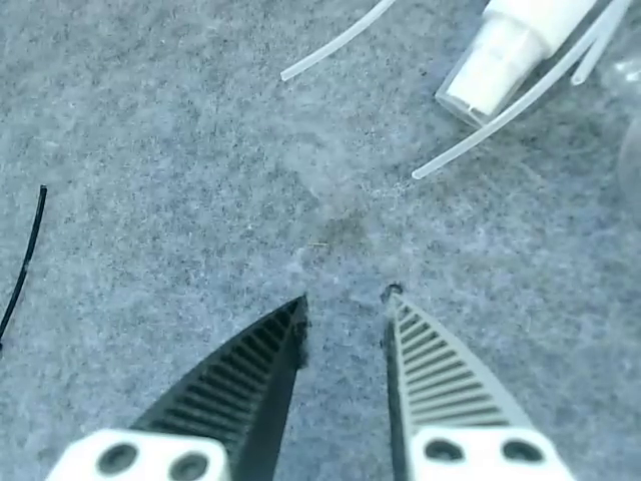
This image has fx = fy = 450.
Input: Compare the spot at (284, 327) with the grey carpet located at (151, 150): which one is closer to the camera?
Output: The spot at (284, 327).
Input: Determine the distance from the spot at (554, 367) to the grey carpet located at (151, 150). (Unit: inches)
Output: Around 6.2 in.
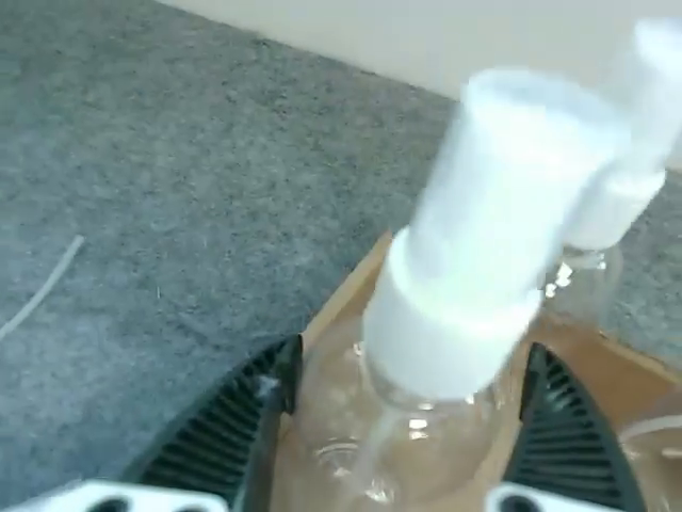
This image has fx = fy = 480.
Input: Compare the spot at (423, 325) with the spot at (85, 144): which one is closer to the camera?
Output: The spot at (423, 325).
Input: Determine the distance from the spot at (476, 352) to the spot at (334, 230). (Unit: inches)
Output: Around 6.9 in.
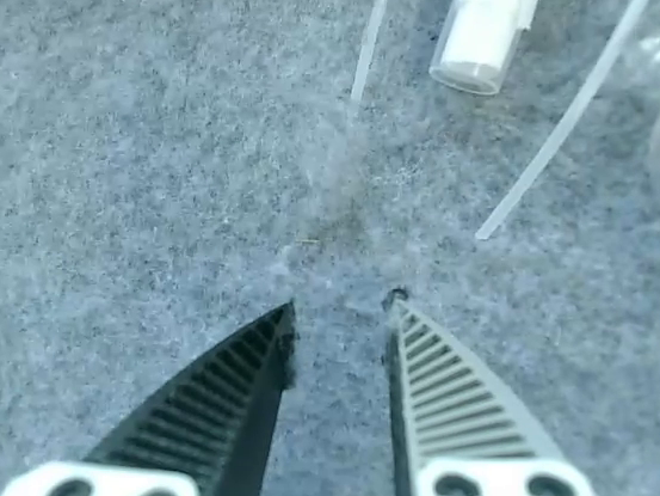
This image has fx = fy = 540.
Input: Compare the spot at (406, 161) with the spot at (88, 236): which one is closer to the camera?
Output: The spot at (406, 161).
Input: Determine the distance from the spot at (88, 236) to the spot at (623, 232). (Unit: inches)
Output: Around 6.1 in.
